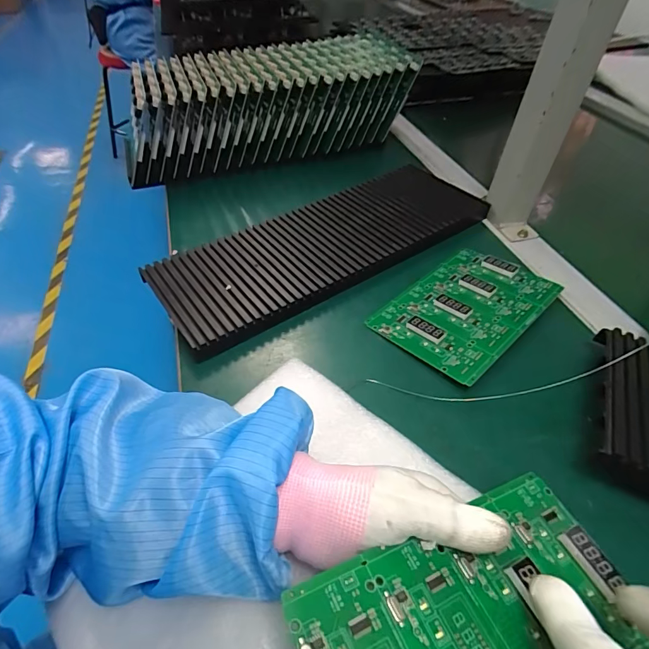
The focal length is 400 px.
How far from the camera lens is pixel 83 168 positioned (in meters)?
2.113

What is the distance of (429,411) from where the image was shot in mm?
339

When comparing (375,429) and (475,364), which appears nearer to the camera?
(375,429)

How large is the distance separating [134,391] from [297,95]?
1.568 feet

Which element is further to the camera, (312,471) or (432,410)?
(432,410)

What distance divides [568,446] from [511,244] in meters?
0.271

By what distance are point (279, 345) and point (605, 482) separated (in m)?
0.282

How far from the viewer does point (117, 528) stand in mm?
202

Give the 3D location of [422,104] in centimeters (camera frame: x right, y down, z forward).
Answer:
(18.8, -42.5, 81.4)

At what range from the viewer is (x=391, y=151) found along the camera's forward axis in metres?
0.682

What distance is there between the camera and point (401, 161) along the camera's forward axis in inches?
25.84

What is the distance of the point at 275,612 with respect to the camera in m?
0.229

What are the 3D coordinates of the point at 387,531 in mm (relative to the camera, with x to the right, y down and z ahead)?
(31, 104, 201)

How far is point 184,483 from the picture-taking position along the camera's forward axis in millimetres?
215

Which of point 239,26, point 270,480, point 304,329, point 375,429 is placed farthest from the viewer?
point 239,26

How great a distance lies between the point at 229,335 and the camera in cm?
37.5

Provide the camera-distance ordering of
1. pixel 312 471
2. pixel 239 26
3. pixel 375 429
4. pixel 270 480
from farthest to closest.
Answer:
pixel 239 26 → pixel 375 429 → pixel 312 471 → pixel 270 480

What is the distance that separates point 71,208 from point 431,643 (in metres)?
2.256

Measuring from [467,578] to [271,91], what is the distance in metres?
0.596

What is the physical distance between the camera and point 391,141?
70.0 centimetres

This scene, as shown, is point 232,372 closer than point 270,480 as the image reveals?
No

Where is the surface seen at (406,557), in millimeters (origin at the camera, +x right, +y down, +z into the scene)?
(42, 120, 206)

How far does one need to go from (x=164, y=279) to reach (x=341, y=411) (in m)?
0.240
